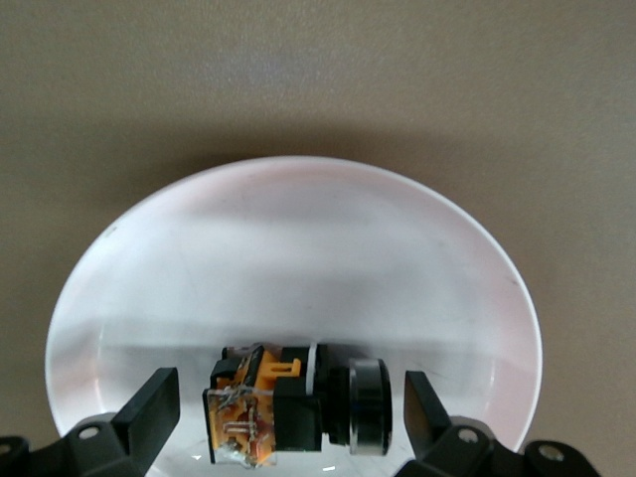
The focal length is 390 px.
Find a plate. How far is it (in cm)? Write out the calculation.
Position in the image: (283, 250)
Edge pixels: (53, 316), (536, 316)
Size in pixels = 536 − 53 = 483 px
Real size ≈ 17.3 cm
Distance from the camera = focal length × real size ÷ size in pixels = 390 × 17.3 ÷ 483 = 14.0 cm
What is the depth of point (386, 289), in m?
0.15
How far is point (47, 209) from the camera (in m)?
0.14
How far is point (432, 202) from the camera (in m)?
0.13
